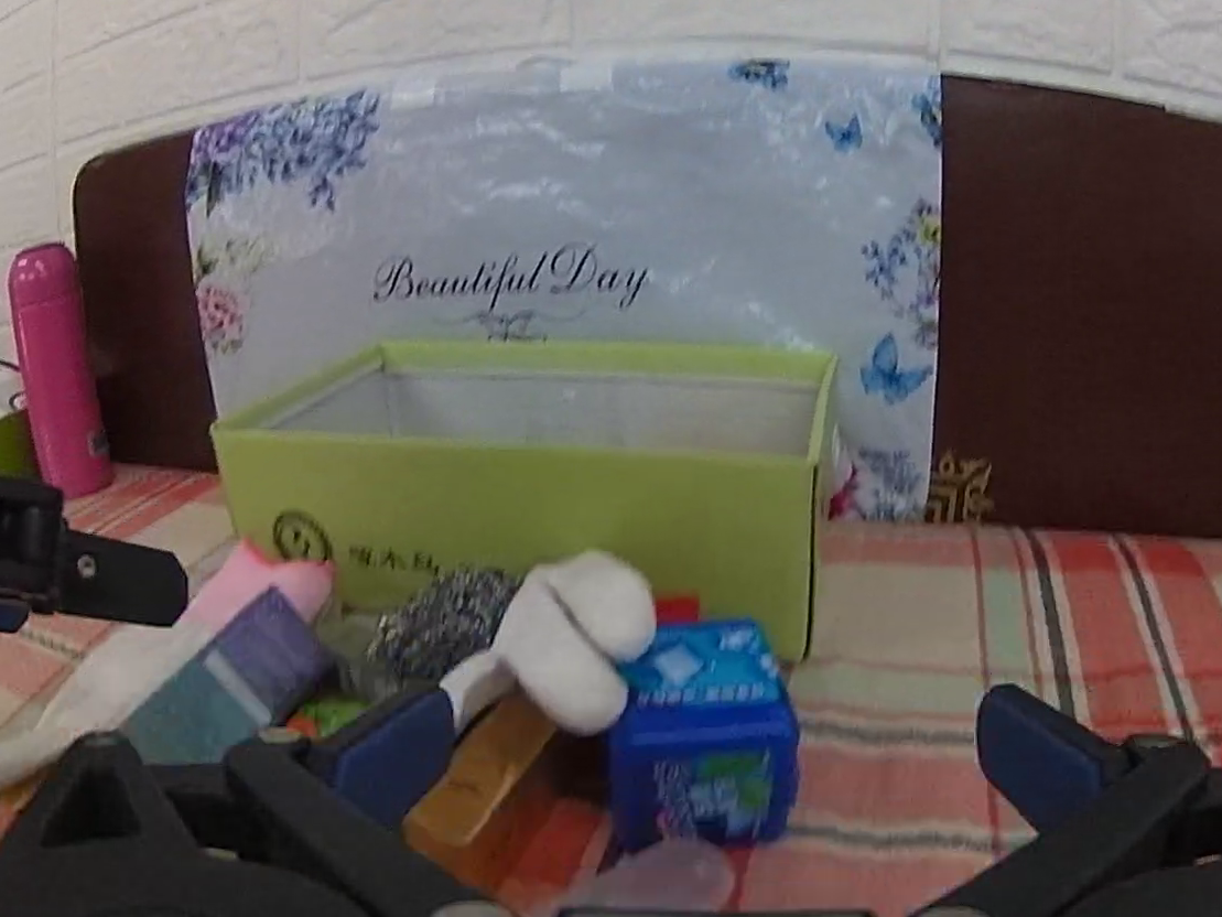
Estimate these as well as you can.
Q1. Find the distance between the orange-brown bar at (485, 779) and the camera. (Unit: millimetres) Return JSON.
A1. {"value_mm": 226}

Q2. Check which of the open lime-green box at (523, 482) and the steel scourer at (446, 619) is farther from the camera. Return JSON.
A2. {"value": "open lime-green box"}

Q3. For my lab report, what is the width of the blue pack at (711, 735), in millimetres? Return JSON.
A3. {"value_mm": 54}

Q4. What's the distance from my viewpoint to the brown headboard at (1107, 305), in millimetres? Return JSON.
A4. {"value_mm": 392}

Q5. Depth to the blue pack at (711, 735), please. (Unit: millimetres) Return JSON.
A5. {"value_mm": 218}

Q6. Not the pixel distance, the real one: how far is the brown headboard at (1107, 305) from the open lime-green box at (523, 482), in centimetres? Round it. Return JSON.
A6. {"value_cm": 31}

